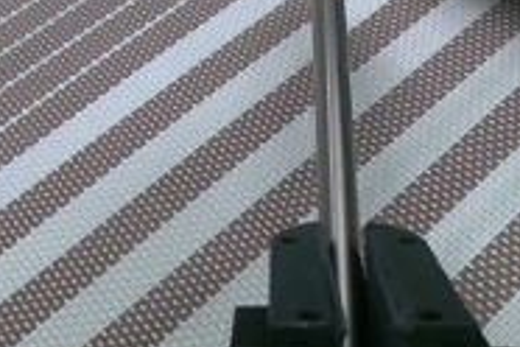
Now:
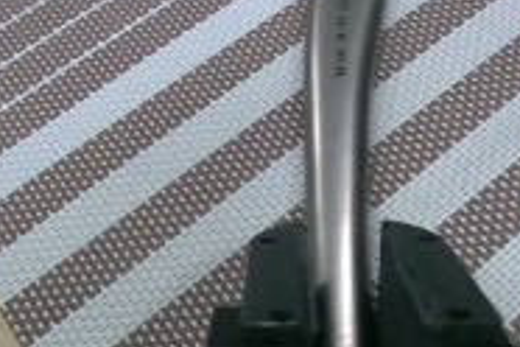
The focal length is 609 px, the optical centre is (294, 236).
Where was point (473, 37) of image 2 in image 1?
[368, 80]
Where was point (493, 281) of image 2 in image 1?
hidden
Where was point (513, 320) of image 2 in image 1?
hidden
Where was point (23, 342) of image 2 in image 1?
out of view
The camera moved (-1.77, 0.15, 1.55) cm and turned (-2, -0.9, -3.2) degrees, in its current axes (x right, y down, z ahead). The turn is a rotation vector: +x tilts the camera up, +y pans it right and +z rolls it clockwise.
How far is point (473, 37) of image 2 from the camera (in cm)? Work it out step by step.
In image 1: (368, 80)
Lens distortion: small
Without the rotation = (368, 80) rotated by (2, 0.9, 3.2) degrees = (388, 61)
Shift in x = 388 - 473 = -85 px
Pixels from centre = 388 - 294 = 94 px
Depth = (focal length · move right - pixels from centre · move ahead) / shift = (609 · (-1.77) - 94 · 1.55) / (-85) = (-1077.93 - 145.7) / (-85) = -1223.63 / (-85) = 14.4 cm
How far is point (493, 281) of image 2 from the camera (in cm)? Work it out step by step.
In image 1: hidden, so can't triangulate
Depth ≈ 11.5 cm
